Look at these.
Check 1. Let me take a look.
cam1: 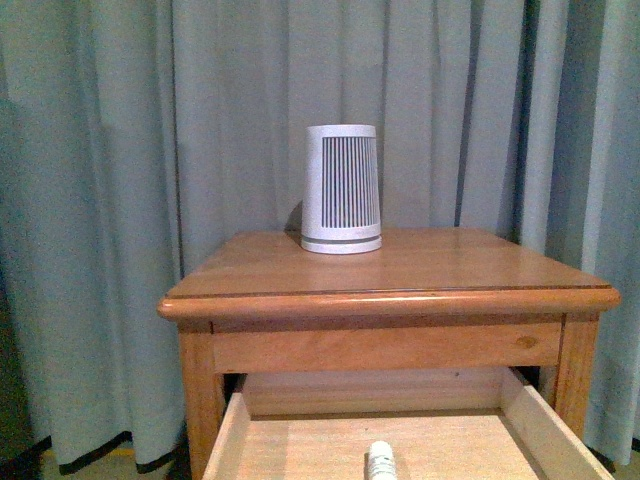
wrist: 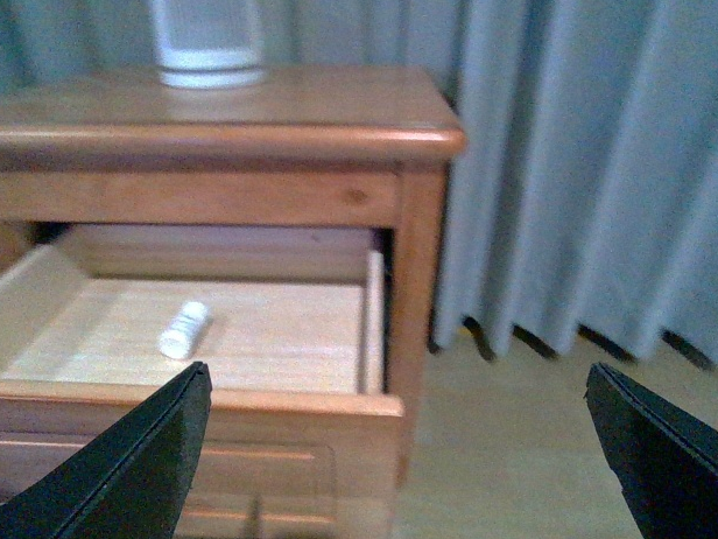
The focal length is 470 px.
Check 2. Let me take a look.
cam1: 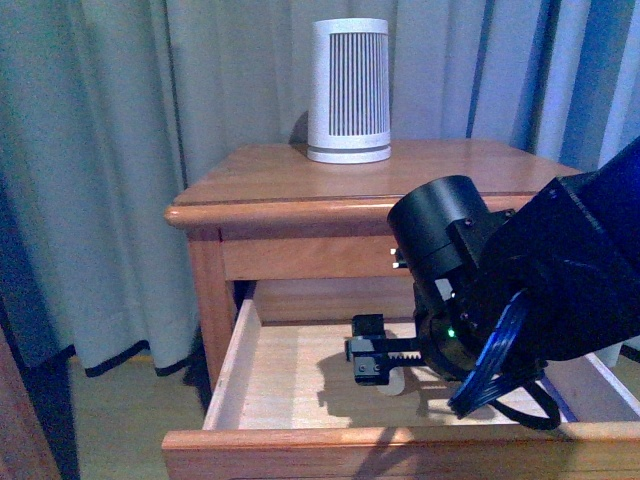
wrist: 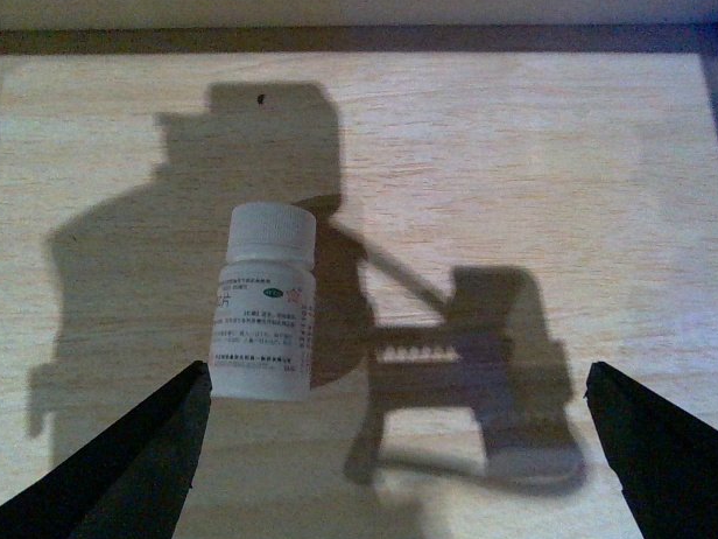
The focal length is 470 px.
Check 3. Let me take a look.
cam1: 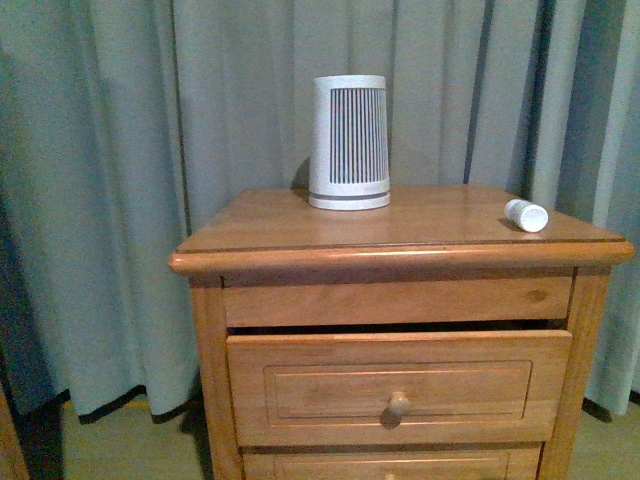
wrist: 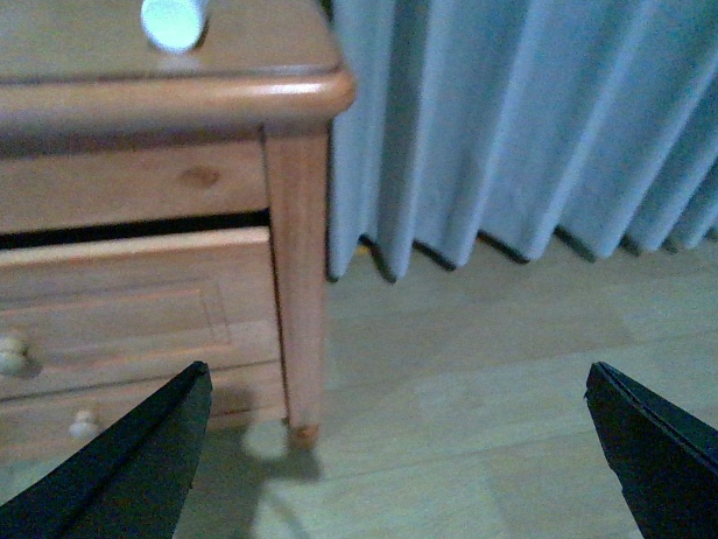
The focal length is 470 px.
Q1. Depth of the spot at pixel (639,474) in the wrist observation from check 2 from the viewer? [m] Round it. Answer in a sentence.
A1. The spot at pixel (639,474) in the wrist observation from check 2 sits 0.09 m from the camera.

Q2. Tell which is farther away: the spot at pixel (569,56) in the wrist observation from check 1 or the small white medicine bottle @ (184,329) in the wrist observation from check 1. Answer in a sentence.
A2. Seen from the camera, of the spot at pixel (569,56) in the wrist observation from check 1 and the small white medicine bottle @ (184,329) in the wrist observation from check 1 the further one is the spot at pixel (569,56) in the wrist observation from check 1.

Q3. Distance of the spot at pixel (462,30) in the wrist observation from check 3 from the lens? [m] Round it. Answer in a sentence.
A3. The camera depth at the spot at pixel (462,30) in the wrist observation from check 3 is 0.58 m.

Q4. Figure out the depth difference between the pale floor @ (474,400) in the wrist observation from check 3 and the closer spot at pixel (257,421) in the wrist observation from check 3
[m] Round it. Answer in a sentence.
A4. The camera's distance to the pale floor @ (474,400) in the wrist observation from check 3 is greater than its distance to the spot at pixel (257,421) in the wrist observation from check 3 by 0.15 m.

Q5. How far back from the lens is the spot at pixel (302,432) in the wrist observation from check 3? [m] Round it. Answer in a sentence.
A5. The spot at pixel (302,432) in the wrist observation from check 3 is at a depth of 0.58 m.

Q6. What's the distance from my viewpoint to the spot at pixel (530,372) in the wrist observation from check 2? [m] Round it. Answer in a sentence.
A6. The camera sees the spot at pixel (530,372) in the wrist observation from check 2 at a depth of 0.17 m.

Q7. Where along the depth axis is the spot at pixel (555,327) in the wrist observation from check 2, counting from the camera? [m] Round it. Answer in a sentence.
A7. The distance from the camera to the spot at pixel (555,327) in the wrist observation from check 2 is 0.17 m.

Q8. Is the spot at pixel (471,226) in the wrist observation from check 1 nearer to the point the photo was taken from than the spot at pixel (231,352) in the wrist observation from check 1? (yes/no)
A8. no

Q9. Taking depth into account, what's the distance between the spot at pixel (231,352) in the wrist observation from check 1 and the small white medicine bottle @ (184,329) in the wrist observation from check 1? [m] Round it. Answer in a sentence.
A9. The distance separating the spot at pixel (231,352) in the wrist observation from check 1 and the small white medicine bottle @ (184,329) in the wrist observation from check 1 is roughly 0.05 m.

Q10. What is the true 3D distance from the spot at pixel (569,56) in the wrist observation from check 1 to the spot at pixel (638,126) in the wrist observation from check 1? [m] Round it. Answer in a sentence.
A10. In the real scene, the spot at pixel (569,56) in the wrist observation from check 1 and the spot at pixel (638,126) in the wrist observation from check 1 are separated by 0.15 m, point to point.

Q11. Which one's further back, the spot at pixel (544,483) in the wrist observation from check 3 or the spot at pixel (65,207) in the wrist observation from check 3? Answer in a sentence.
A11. Between the spot at pixel (544,483) in the wrist observation from check 3 and the spot at pixel (65,207) in the wrist observation from check 3, the more distant from the lens is the spot at pixel (544,483) in the wrist observation from check 3.

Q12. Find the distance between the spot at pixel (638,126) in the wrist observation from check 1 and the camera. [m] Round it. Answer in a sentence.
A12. Along the camera's viewing axis, the spot at pixel (638,126) in the wrist observation from check 1 is 0.67 m out.

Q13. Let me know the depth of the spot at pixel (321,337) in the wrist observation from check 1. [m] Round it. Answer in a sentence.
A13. Along the camera's viewing axis, the spot at pixel (321,337) in the wrist observation from check 1 is 0.46 m out.

